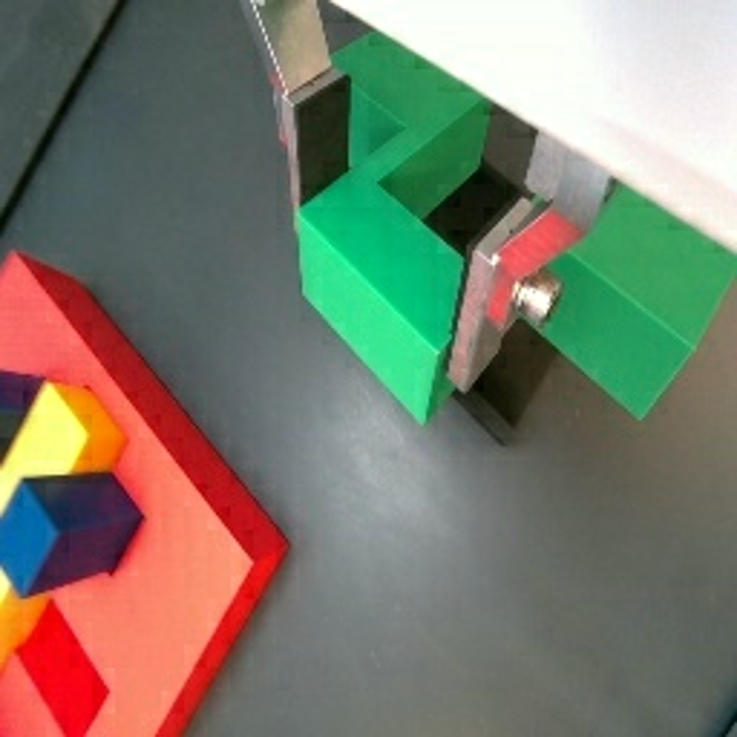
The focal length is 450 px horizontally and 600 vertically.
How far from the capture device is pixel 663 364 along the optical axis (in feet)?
0.492

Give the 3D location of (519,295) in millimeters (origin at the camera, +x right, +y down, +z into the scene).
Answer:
(41, -15, 116)

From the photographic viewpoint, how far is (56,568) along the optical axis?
213mm

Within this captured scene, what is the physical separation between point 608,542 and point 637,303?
0.138 m

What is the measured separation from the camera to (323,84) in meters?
0.149

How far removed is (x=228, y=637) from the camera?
0.273 metres

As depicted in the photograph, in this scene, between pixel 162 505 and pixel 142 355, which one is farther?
pixel 142 355

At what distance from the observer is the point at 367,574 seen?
0.904ft

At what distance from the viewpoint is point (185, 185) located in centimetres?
33.6

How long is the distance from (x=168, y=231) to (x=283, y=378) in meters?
0.128

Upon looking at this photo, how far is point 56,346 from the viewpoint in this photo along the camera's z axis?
282 millimetres

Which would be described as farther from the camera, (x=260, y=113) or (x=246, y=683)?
(x=260, y=113)

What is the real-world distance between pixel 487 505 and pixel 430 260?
148 millimetres

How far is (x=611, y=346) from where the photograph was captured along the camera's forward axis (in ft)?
0.530

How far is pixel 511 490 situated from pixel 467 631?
0.216ft

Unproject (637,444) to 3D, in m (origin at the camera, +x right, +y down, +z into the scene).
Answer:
(0.154, 0.030, 0.248)

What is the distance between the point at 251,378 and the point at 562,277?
20.7cm

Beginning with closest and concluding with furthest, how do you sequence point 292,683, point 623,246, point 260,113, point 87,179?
point 623,246
point 292,683
point 260,113
point 87,179

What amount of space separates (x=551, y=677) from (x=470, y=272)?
209mm

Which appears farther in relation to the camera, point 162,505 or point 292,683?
point 292,683

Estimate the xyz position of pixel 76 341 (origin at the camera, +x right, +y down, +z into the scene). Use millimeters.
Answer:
(-177, -14, 279)

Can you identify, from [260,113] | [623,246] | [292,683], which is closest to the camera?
[623,246]

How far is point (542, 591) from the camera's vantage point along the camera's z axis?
0.826 ft
